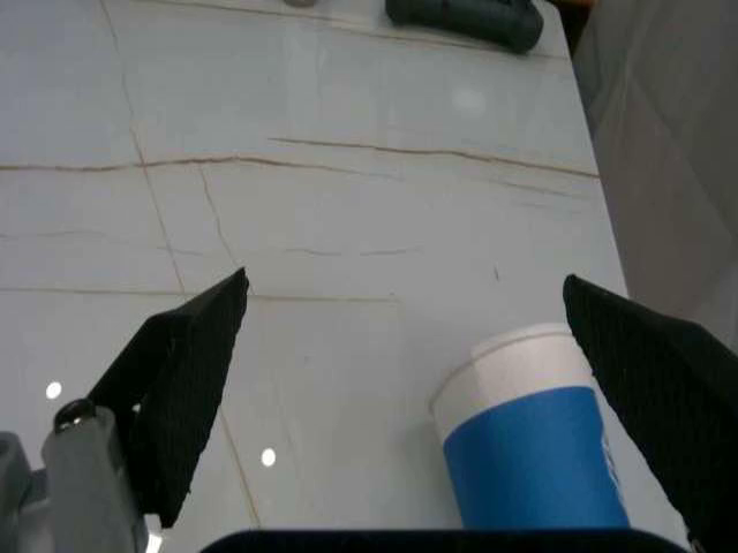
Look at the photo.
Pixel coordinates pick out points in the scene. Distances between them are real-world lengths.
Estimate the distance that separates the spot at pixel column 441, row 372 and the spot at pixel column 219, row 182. It's about 22.3 centimetres.
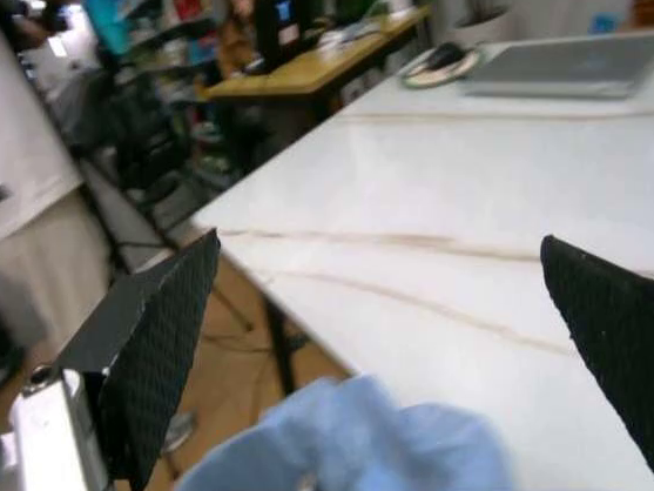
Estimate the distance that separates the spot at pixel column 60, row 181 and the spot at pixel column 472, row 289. It's about 105.7 centimetres.
